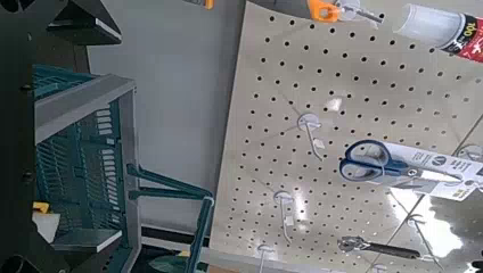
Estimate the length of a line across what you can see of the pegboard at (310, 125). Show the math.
Actual size ≈ 38.8 cm
Opposite edges: (230, 113), (453, 149)
Size in the image = sqrt((453 - 230)^2 + (149 - 113)^2) = 226 px
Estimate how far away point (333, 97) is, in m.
0.392
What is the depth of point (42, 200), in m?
0.378
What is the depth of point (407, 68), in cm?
36.1
